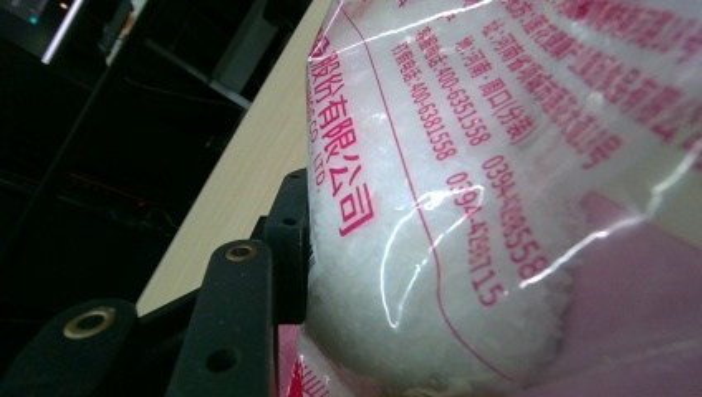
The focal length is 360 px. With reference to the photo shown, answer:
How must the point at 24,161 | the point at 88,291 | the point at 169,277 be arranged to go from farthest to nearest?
1. the point at 24,161
2. the point at 88,291
3. the point at 169,277

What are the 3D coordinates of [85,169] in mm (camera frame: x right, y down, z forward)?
(-1056, -113, 1422)

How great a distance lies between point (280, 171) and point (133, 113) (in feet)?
4.272

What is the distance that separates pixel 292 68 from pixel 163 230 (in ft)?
4.564

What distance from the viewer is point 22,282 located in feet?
3.574

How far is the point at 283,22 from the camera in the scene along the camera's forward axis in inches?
44.15

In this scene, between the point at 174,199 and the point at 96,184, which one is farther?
the point at 174,199

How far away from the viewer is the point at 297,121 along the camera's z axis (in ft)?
1.222

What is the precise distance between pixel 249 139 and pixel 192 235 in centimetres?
13.6

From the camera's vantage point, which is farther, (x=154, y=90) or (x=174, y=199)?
(x=174, y=199)

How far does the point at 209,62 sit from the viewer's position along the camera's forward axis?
1490 millimetres

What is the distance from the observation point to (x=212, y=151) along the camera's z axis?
1597 millimetres

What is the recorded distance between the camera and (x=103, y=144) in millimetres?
1386

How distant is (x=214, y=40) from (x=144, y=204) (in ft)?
2.597

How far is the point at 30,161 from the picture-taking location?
1343 millimetres

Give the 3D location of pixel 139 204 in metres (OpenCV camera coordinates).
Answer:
(-0.940, 0.029, 1.601)

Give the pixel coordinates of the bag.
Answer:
[464,191]

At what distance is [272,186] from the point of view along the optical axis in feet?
1.163
